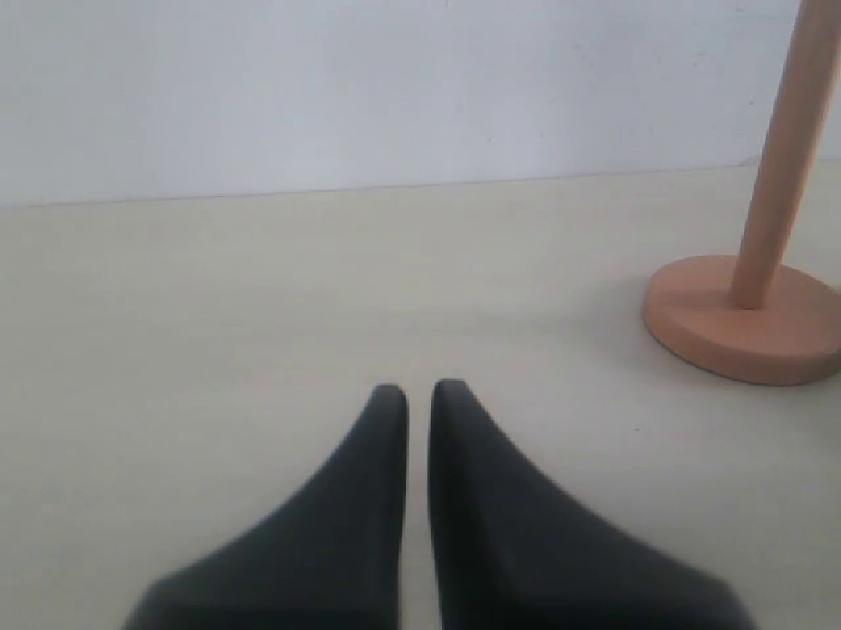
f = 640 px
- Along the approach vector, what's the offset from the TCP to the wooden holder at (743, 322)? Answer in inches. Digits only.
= 11.2
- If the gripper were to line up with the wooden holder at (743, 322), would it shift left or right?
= right
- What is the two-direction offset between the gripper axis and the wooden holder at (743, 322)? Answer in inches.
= right 8.2, then down 3.8
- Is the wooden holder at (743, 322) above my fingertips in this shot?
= yes
